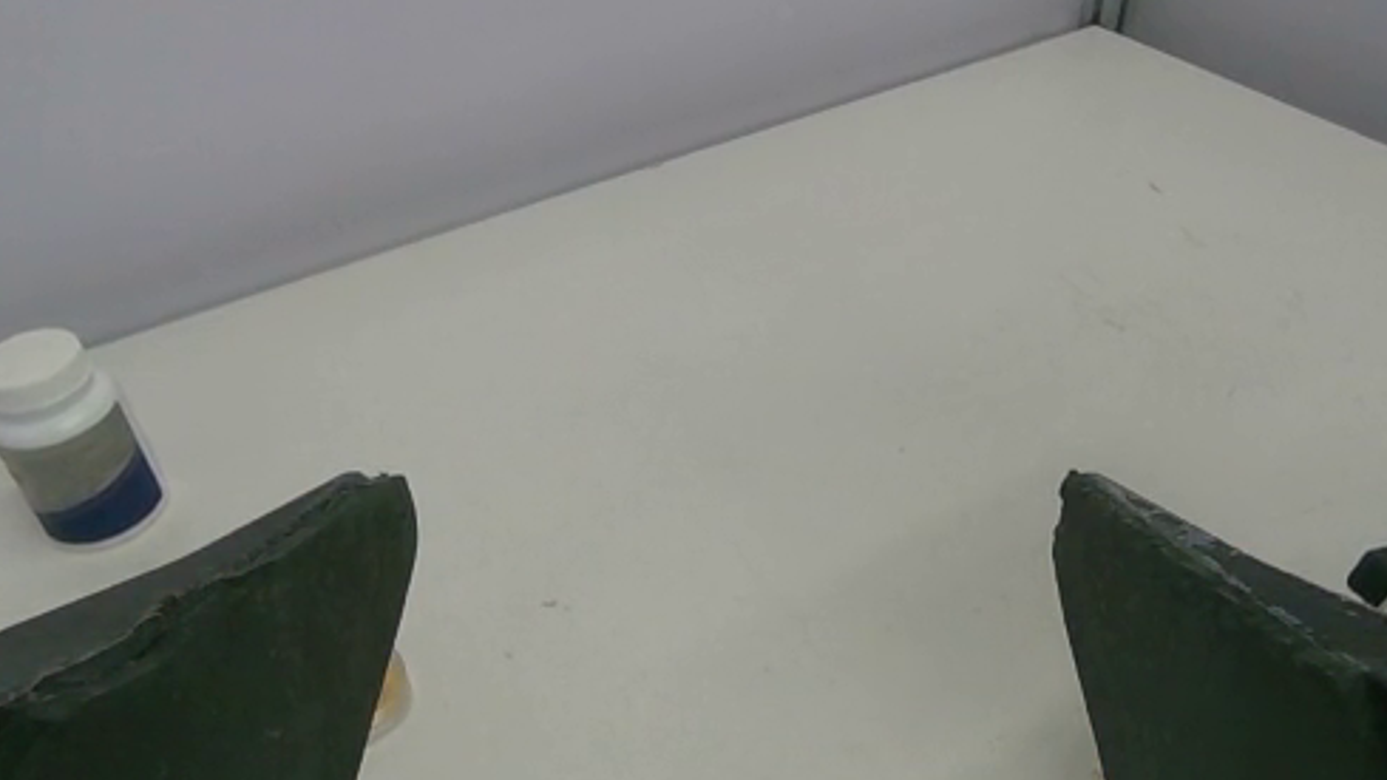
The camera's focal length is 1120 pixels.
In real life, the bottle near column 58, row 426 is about 4 inches long.
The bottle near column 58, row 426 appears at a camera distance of 17 inches.
